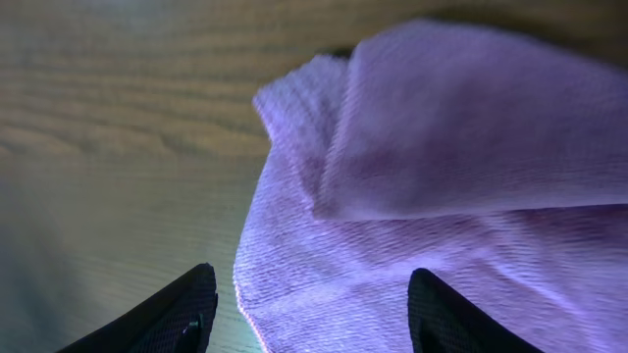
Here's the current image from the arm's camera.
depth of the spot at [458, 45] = 13.2 cm
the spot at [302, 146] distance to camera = 15.6 cm
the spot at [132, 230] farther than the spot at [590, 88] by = 9.6 cm
